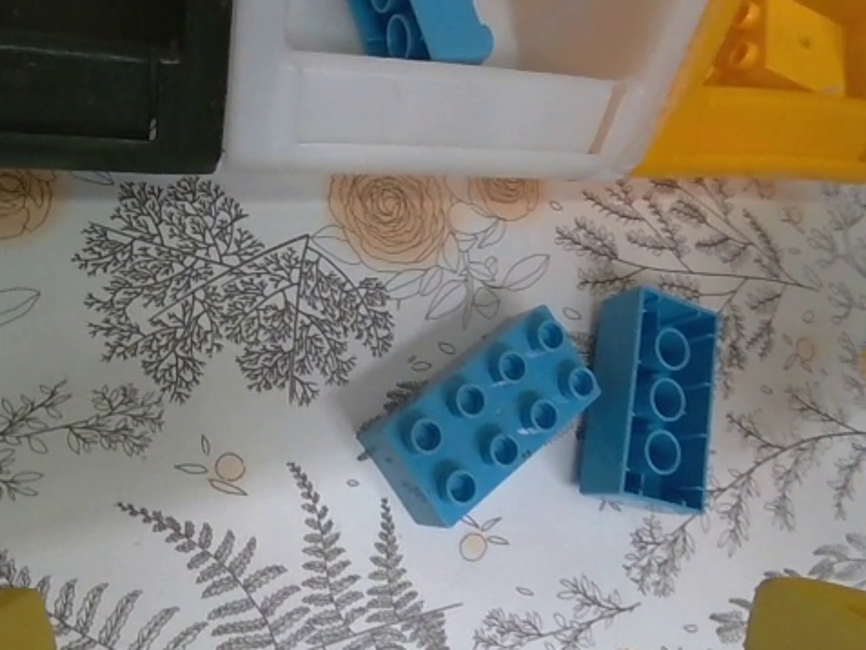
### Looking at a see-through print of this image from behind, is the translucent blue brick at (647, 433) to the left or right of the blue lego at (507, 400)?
left

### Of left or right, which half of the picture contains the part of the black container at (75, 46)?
left

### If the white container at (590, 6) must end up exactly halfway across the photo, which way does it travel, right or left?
left

